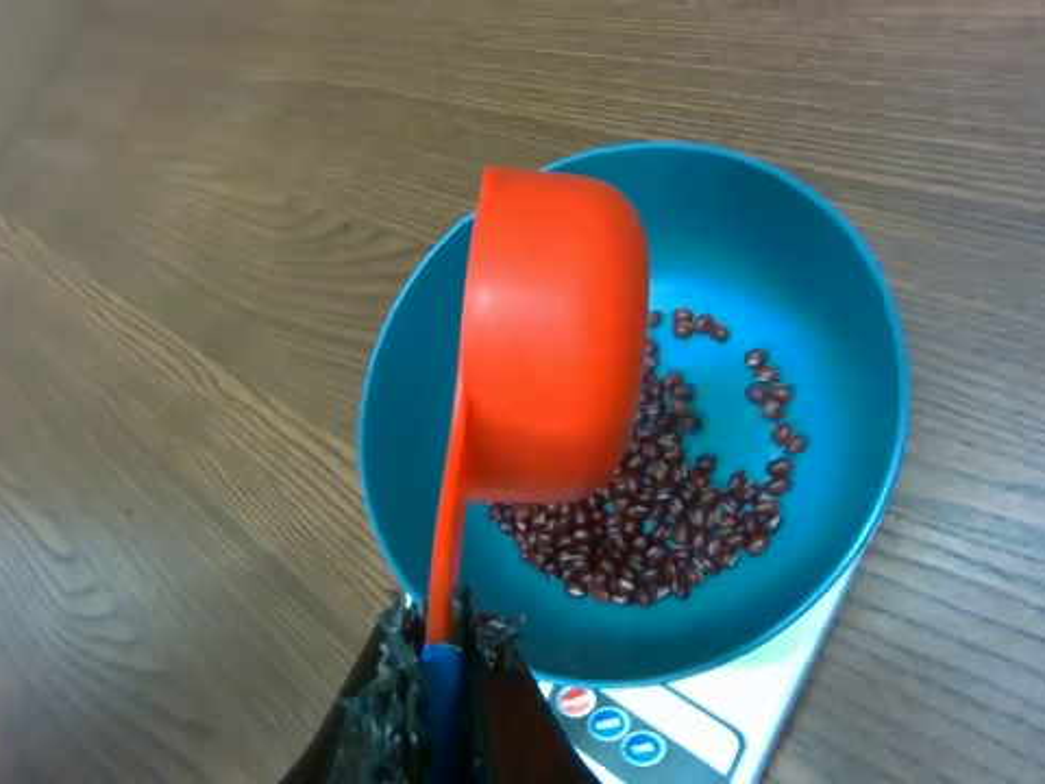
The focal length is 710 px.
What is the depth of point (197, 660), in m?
0.390
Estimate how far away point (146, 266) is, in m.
0.543
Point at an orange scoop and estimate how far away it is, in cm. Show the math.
Location: (556, 327)
Endpoints: (459, 388), (634, 409)
Apparent size = √((634 − 459)² + (409 − 388)²) = 176 px
Physical size ≈ 3.0 cm
Distance = focal length × physical size / apparent size = 710 × 3.0 / 176 = 12.1 cm
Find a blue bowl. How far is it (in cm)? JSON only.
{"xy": [850, 305], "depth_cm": 19.9}
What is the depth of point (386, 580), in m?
0.345
